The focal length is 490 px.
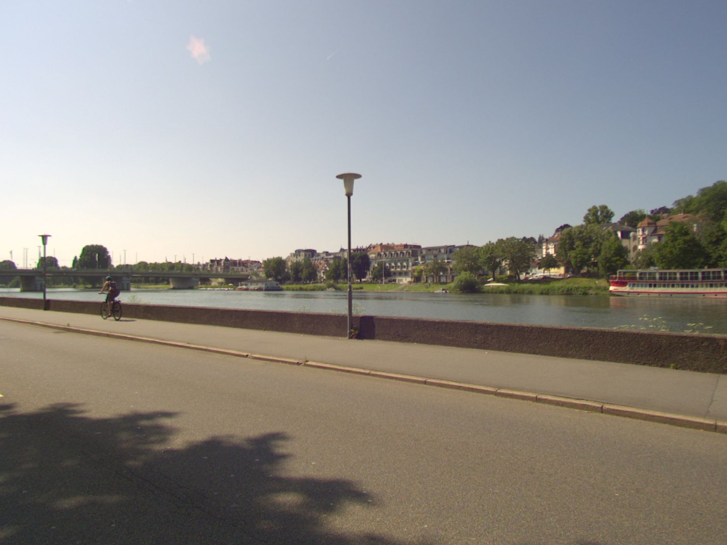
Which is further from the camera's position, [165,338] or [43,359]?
[165,338]

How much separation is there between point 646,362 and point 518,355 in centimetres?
198

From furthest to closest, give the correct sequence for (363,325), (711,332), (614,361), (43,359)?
(363,325), (43,359), (614,361), (711,332)

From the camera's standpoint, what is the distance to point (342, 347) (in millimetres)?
10818

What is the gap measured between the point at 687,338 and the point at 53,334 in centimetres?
1716

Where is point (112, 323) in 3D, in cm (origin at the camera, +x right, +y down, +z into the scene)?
(-937, 185, 1767)

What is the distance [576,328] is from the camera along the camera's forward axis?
8.89 meters

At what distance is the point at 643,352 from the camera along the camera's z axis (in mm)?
8281

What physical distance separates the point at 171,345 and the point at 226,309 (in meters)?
6.75

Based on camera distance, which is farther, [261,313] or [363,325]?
[261,313]

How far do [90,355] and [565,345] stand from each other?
9402mm

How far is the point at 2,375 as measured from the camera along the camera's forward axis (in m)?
7.58

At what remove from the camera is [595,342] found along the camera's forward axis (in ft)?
28.5

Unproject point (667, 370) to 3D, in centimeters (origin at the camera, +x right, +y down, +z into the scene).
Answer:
(464, 146, 782)

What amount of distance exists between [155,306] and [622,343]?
15.6 metres

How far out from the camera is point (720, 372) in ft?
24.9

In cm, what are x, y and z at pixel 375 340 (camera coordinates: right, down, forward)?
(26, 155, 1158)

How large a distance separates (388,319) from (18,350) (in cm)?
853

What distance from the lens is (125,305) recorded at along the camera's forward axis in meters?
17.7

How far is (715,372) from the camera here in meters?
7.64

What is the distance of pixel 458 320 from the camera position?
10371mm

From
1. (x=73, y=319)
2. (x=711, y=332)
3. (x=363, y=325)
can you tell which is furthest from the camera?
(x=73, y=319)

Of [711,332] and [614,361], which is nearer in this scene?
[711,332]
